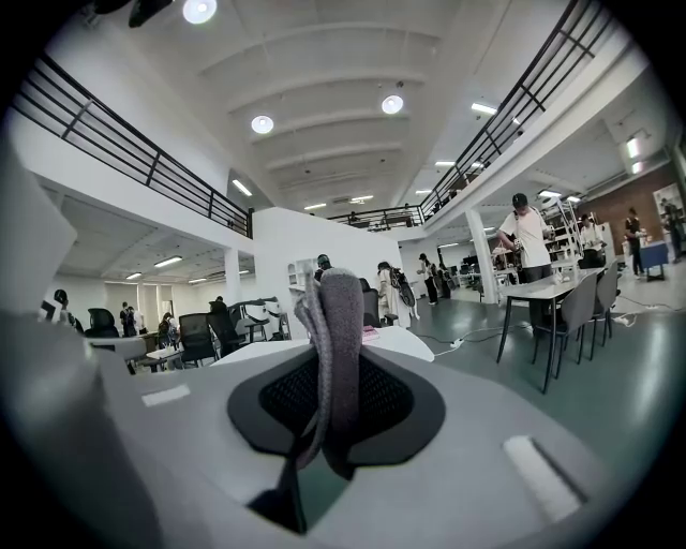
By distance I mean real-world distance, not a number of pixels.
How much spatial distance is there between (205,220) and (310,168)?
5.12 meters

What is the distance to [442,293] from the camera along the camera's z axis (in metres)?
5.87

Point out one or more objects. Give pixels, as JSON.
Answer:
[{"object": "cloth", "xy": [334, 355]}]

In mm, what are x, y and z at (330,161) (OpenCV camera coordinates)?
(-426, -4425, 6081)

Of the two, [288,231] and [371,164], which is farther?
[371,164]

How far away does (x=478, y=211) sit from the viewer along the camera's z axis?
319.7 cm

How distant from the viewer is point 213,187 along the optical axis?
322.7cm

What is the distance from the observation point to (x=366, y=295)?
1.86 m

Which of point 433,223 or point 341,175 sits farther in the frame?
point 341,175

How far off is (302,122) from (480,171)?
218.30 inches

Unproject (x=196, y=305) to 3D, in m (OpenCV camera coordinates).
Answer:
(-5.912, 1.563, 5.261)

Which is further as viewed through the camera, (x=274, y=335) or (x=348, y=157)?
(x=348, y=157)

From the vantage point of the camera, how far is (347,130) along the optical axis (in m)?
4.76

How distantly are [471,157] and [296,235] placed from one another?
501.3cm

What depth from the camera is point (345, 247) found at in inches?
162.59

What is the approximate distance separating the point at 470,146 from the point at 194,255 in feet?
25.79

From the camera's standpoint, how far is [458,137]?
165.44 inches

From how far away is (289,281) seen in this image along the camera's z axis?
3.98 meters
